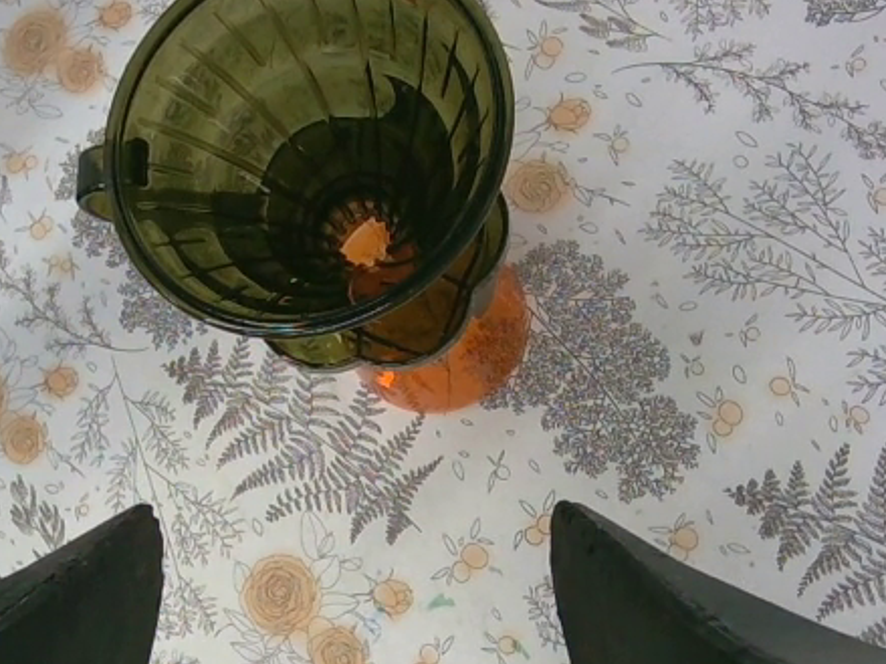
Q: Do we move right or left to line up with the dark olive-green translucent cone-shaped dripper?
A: Left.
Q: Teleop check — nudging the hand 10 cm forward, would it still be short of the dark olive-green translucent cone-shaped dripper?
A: Yep.
